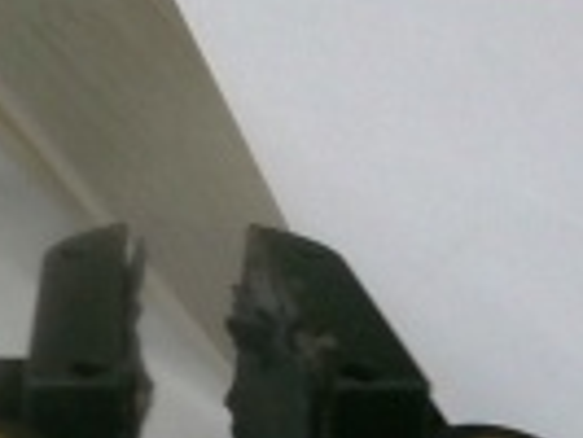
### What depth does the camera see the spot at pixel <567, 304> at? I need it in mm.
roughly 227 mm

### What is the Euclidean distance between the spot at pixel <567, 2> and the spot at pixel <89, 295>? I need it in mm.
roughly 254 mm

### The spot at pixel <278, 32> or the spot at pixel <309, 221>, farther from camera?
the spot at pixel <278, 32>

